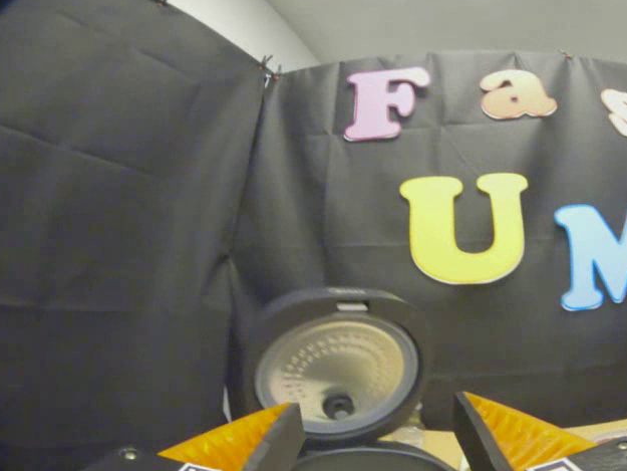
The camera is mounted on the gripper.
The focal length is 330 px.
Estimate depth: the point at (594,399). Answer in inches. About 19.7 in.
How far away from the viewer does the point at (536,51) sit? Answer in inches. 32.8 in, roughly.
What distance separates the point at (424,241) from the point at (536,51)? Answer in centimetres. Approximately 101.6 cm.
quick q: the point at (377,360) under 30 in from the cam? Yes.
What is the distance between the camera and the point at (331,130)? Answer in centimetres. The camera is 108.7 cm from the point at (331,130).
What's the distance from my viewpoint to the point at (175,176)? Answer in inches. The point at (175,176) sits about 34.6 in away.
